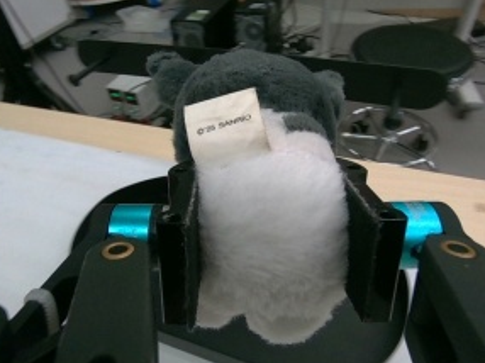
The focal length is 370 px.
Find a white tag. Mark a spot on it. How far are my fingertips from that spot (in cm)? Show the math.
Where the fingertips would meet: pixel (254, 195), depth ~ 11.2 cm
White tag: pixel (224, 121), depth ~ 9.5 cm
Forward = object depth - fingertip depth = 9.5 - 11.2 = -1.7 cm
Right of the fingertips ~ -0.9 cm
Down from the fingertips ~ -2.0 cm
Total distance = sqrt(forward**2 + right**2 + down**2) = sqrt((-1.7)**2 + (-0.9)**2 + (-2.0)**2) = 2.8 cm
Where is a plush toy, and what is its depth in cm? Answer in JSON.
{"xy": [272, 204], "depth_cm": 8.5}
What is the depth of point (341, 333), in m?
0.287
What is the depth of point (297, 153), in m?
0.090
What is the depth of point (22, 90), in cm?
143.0
